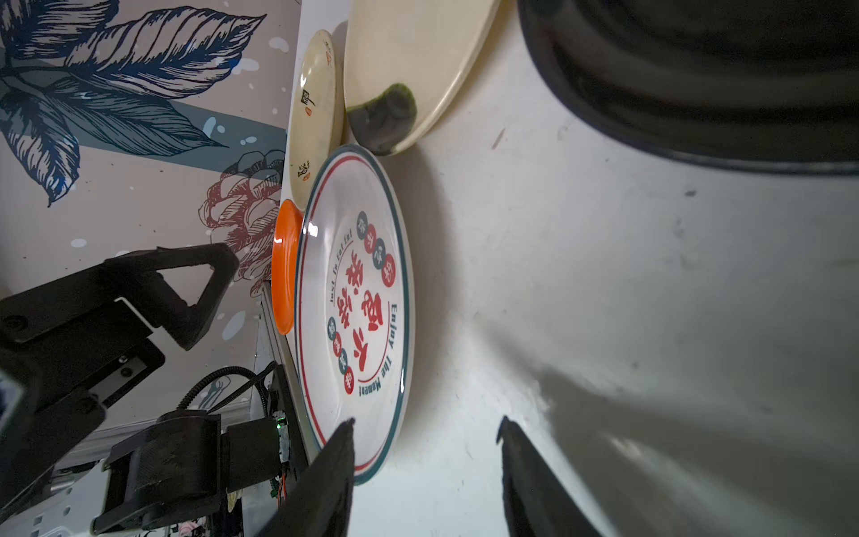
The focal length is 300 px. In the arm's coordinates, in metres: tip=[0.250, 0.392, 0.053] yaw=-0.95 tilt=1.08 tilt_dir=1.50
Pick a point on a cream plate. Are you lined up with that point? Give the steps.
Cream plate: at (353, 271)
Where the gripper would land if lowered straight down: (503, 412)
Error right in the image ≈ -0.124 m
Error up in the image ≈ 0.062 m
Image right, in the arm's axes = (cos(yaw), sin(yaw)) = (cos(-0.95), sin(-0.95)) = (0.582, -0.813)
Image up, in the arm's axes = (-sin(yaw), cos(yaw)) = (0.813, 0.582)
Move = error right · image right + error up · image up = -0.124 · (0.582, -0.813) + 0.062 · (0.813, 0.582) = (-0.022, 0.137) m
Goal = tip + move = (0.250, 0.392) + (-0.022, 0.137) = (0.228, 0.529) m
Distance to move = √((-0.022)² + 0.137²) = 0.139 m
Lined up (within 0.02 m)? 0.139 ≥ 0.02, so no
